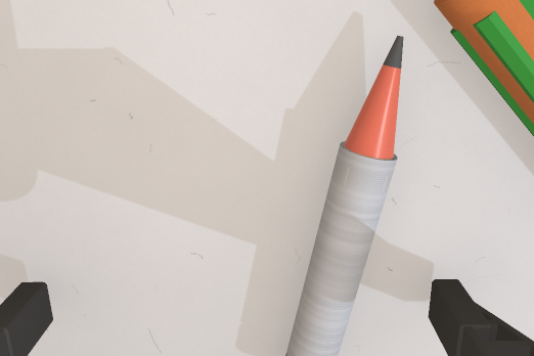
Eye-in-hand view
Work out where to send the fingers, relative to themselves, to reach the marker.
Should be 2.7 cm right, 2.7 cm up and 0.9 cm back.
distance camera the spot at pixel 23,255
It's roughly 13.4 cm from the lens.
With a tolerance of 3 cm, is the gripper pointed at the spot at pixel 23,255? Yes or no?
No.
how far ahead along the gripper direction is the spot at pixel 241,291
Roughly 0.5 cm ahead of the tips.
